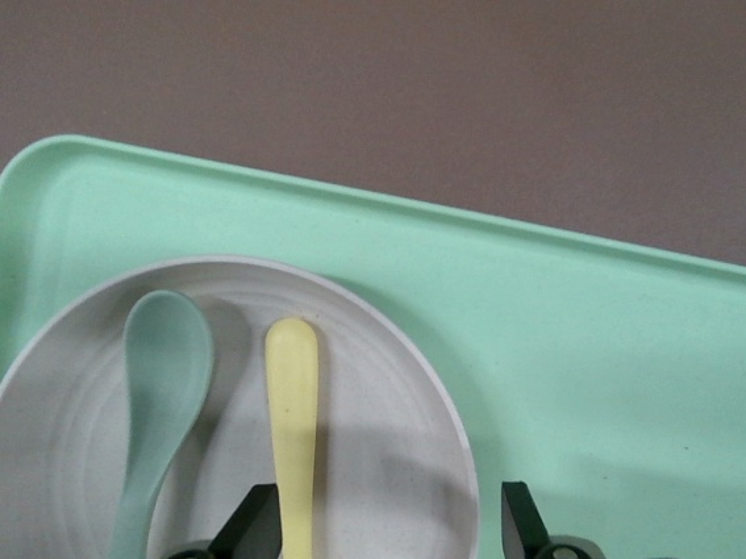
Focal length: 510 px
(1) If the fork located at <296, 447> and the spoon located at <155, 393> were swept leftward together in the camera's view, which of the fork located at <296, 447> or the spoon located at <155, 393> would be at the back, liable to be bumped from behind?
Solution: the fork
(2) The spoon located at <155, 393> would fall on which page of a book spread, left or right, if the image is printed mirrored?
Solution: right
